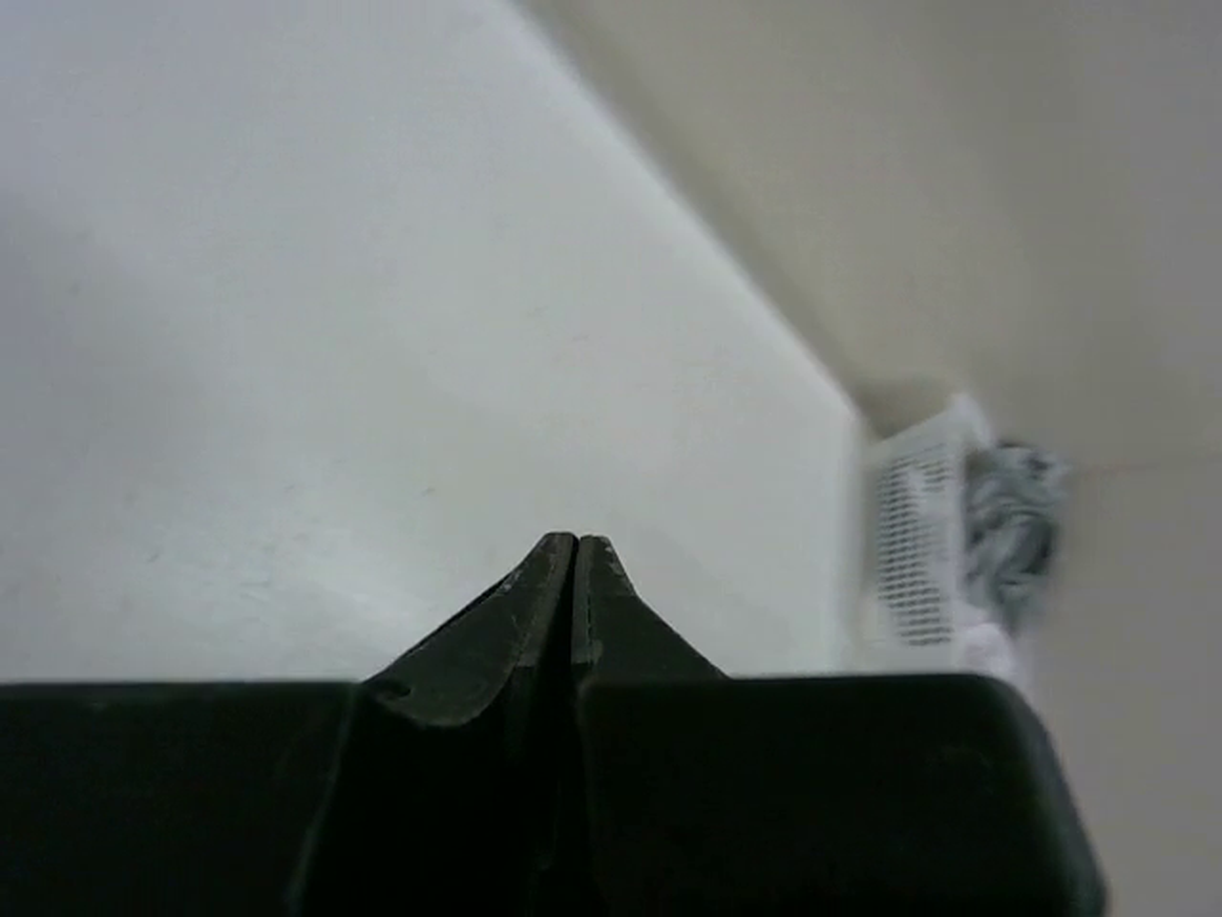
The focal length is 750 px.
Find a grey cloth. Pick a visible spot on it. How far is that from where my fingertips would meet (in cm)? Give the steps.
Where the fingertips would meet: at (573, 552), depth ~ 14.9 cm
Grey cloth: at (1016, 482), depth ~ 88.7 cm
Forward = object depth - fingertip depth = 88.7 - 14.9 = 73.8 cm
Right of the fingertips ~ 50.9 cm
Down from the fingertips ~ -0.1 cm
Distance = sqrt(forward**2 + right**2 + down**2) = sqrt(73.8**2 + 50.9**2 + (-0.1)**2) = 89.7 cm
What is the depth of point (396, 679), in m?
0.079
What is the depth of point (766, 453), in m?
0.691
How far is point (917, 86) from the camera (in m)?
0.544
